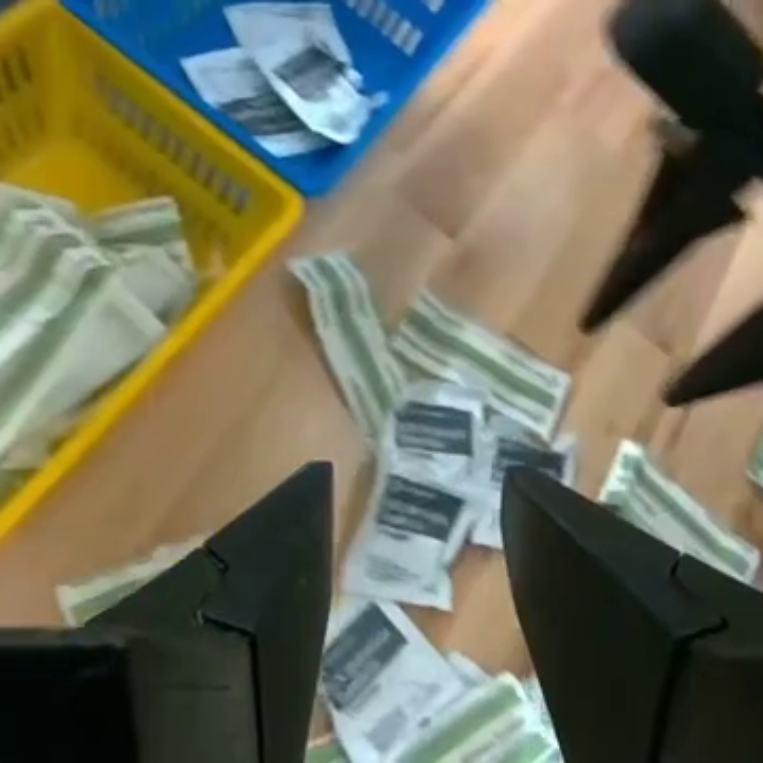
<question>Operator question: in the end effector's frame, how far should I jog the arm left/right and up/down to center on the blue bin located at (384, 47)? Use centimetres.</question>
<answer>Right: 0.1 centimetres; up: 9.7 centimetres.</answer>
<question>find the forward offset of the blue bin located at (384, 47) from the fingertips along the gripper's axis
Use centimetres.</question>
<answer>About 27.5 centimetres.</answer>
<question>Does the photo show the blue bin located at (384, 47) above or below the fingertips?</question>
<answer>Above.</answer>
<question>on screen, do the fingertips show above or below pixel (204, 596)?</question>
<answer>Above.</answer>
